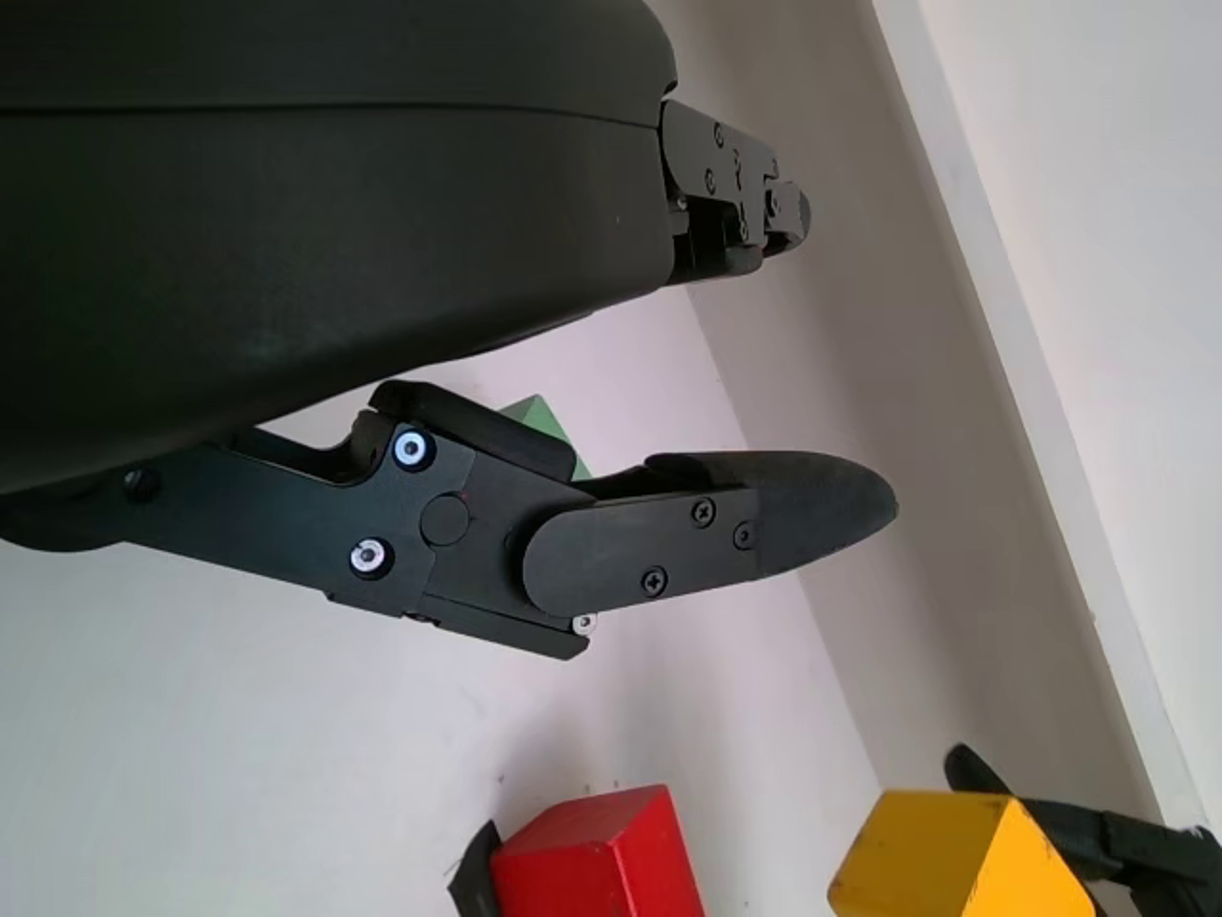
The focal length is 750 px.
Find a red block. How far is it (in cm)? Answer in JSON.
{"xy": [600, 854], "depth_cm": 20.7}
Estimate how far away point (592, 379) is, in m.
0.389
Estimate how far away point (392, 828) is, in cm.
19.6
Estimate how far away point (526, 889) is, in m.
0.218
